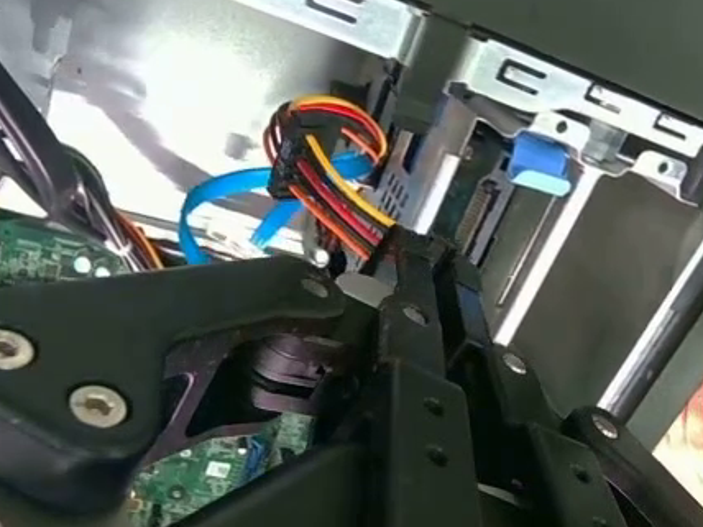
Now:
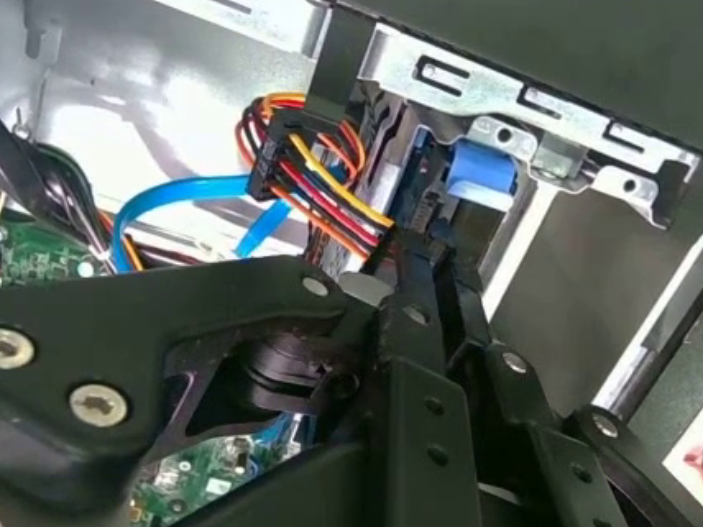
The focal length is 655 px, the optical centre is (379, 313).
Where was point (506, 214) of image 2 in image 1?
[555, 197]
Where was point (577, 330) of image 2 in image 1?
[584, 295]
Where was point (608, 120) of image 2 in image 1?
[658, 112]
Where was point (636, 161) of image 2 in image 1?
[679, 147]
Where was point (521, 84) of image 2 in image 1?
[589, 82]
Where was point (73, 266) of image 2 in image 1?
[66, 262]
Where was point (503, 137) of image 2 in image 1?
[560, 128]
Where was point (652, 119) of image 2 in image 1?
[698, 110]
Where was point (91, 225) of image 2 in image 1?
[111, 223]
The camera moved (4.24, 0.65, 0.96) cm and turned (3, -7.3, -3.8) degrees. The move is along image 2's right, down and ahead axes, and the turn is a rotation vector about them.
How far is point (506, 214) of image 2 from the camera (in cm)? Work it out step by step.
Same point in image 1: (555, 197)
Lens distortion: small
With the camera's turn undone = (555, 197) rotated by (-3, 7.3, 3.8) degrees = (653, 243)
Parallax in x = 653 − 506 = 147 px
Pixels from centre = 653 − 379 = 274 px
Depth = (focal length × move right − pixels from centre × move ahead) ÷ parallax = (655 × 4.24 − 274 × 0.96) ÷ 147 = (2777.2 − 263.04) ÷ 147 = 2514.16 ÷ 147 = 17.1 cm
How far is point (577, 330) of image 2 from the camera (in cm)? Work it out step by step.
Same point in image 1: (584, 295)
Lens distortion: small
With the camera's turn undone = (584, 295) rotated by (-3, 7.3, 3.8) degrees = (680, 346)
Parallax in x = 680 − 577 = 103 px
Pixels from centre = 680 − 379 = 301 px
Depth = (focal length × move right − pixels from centre × move ahead) ÷ parallax = (655 × 4.24 − 301 × 0.96) ÷ 103 = (2777.2 − 288.96) ÷ 103 = 2488.24 ÷ 103 = 24.2 cm
